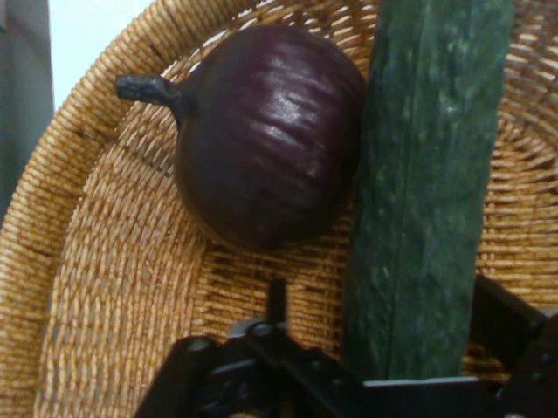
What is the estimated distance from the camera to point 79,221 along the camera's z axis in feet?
0.68

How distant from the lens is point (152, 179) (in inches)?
8.60

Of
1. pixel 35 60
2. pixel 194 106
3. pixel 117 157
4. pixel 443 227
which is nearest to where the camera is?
pixel 443 227

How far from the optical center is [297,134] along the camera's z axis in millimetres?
162

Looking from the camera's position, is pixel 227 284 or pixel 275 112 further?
pixel 227 284

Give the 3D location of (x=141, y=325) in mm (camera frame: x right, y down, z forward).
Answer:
(-57, 48, 218)

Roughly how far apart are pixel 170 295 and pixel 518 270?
0.14 m

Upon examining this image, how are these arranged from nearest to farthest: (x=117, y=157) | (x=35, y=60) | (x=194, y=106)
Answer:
(x=194, y=106)
(x=117, y=157)
(x=35, y=60)

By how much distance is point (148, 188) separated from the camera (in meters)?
0.22

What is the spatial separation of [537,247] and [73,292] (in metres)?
0.17

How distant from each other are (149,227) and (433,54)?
0.449 feet

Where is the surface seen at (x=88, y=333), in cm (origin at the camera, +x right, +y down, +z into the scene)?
(-7.4, 4.9, 20.8)

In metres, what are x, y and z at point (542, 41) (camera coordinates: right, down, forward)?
(0.095, -0.060, 0.191)

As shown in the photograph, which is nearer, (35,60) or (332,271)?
(332,271)

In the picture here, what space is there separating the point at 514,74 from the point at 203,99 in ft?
0.39

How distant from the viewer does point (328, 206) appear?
0.17 m

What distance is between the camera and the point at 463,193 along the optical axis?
0.14 m

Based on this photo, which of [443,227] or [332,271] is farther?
[332,271]

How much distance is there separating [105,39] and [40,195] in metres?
0.12

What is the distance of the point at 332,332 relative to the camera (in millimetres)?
210

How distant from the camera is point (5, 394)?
18.4 cm

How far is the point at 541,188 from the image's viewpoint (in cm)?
19.7

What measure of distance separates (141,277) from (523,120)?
16.4 centimetres
